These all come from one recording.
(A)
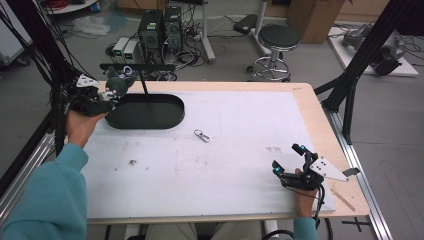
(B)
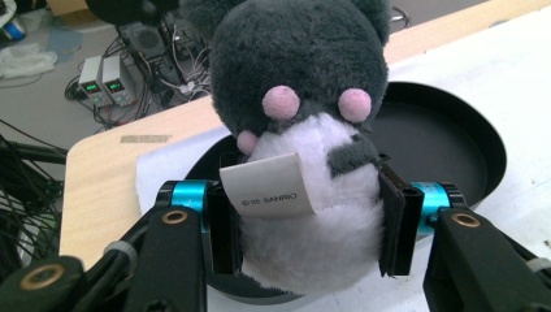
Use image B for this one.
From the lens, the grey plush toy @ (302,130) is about 71mm away.
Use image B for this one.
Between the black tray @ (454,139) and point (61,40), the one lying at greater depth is point (61,40).
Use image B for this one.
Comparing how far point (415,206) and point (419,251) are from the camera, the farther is point (419,251).
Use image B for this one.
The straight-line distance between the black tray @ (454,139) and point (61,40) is 2376mm.
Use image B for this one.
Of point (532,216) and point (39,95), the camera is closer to point (532,216).
